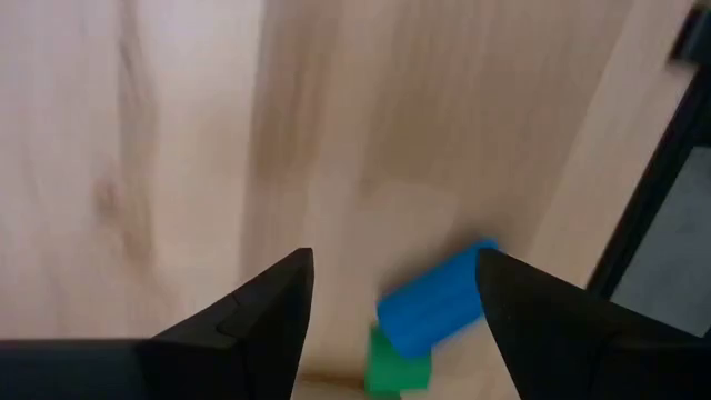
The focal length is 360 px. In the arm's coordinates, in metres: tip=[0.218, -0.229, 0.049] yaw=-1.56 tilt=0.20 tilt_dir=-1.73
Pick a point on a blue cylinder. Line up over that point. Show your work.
Blue cylinder: at (433, 306)
Spot straight below the gripper: (358, 202)
Gap right in the image: about 0.030 m
Gap up in the image: about -0.042 m
Image right, in the arm's axes = (cos(yaw), sin(yaw)) = (cos(-1.56), sin(-1.56)) = (0.011, -1.000)
Image up, in the arm's axes = (-sin(yaw), cos(yaw)) = (1.000, 0.011)
Move = gap right * image right + gap up * image up = 0.030 * (0.011, -1.000) + (-0.042) * (1.000, 0.011) = (-0.042, -0.030) m
Goal = tip + move = (0.218, -0.229) + (-0.042, -0.030) = (0.176, -0.259) m
Length of the move = sqrt((-0.042)^2 + (-0.030)^2) = 0.052 m
Lined up before moving (within 0.02 m)? 0.052 >= 0.02, so no
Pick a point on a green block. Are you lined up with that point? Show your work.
Green block: at (396, 373)
Spot straight below the gripper: (358, 202)
Gap right in the image: about 0.016 m
Gap up in the image: about -0.087 m
Image right, in the arm's axes = (cos(yaw), sin(yaw)) = (cos(-1.56), sin(-1.56)) = (0.011, -1.000)
Image up, in the arm's axes = (-sin(yaw), cos(yaw)) = (1.000, 0.011)
Move = gap right * image right + gap up * image up = 0.016 * (0.011, -1.000) + (-0.087) * (1.000, 0.011) = (-0.087, -0.017) m
Goal = tip + move = (0.218, -0.229) + (-0.087, -0.017) = (0.131, -0.246) m
Length of the move = sqrt((-0.087)^2 + (-0.017)^2) = 0.089 m
Lined up (within 0.02 m)? 0.089 >= 0.02, so no
